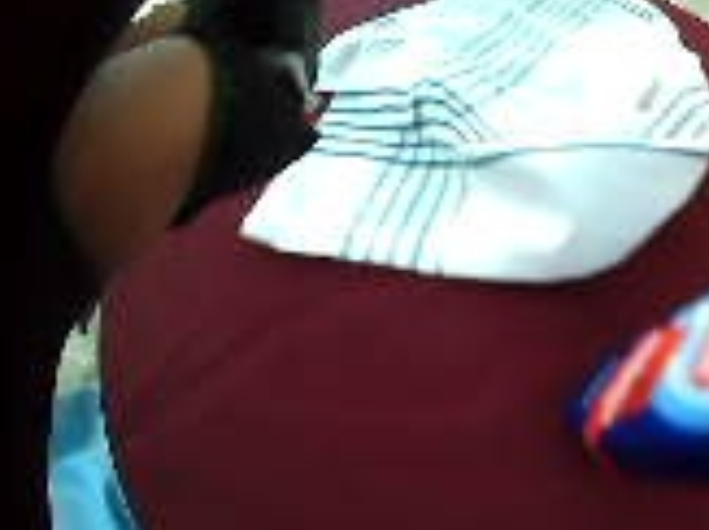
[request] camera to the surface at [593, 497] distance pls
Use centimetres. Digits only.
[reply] 10.0
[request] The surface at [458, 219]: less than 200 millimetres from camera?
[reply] yes
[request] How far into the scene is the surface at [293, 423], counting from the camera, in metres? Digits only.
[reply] 0.151
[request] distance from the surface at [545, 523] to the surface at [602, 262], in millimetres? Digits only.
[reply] 124
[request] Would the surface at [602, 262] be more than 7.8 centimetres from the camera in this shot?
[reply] yes
